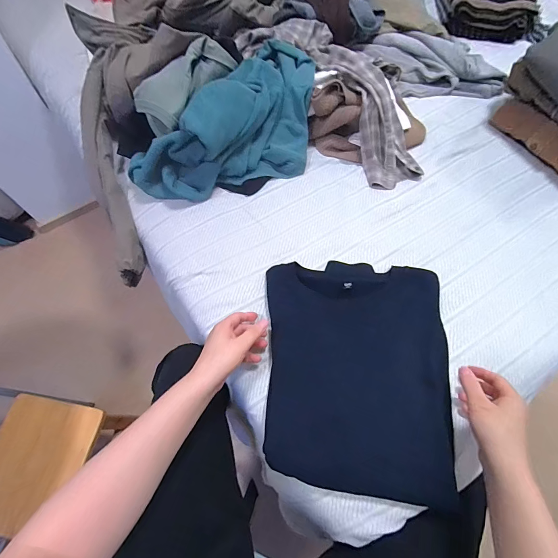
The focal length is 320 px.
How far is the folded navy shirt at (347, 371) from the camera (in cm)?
50.4
